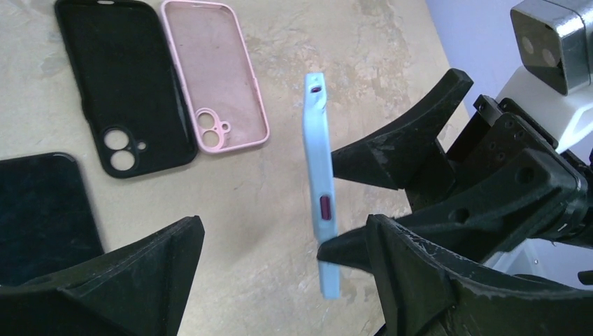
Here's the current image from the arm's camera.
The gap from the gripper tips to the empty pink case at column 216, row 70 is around 21.0 centimeters.
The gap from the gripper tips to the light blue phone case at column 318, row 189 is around 2.4 centimeters.
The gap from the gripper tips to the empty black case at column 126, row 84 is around 19.9 centimeters.
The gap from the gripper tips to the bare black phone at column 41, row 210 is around 18.4 centimeters.
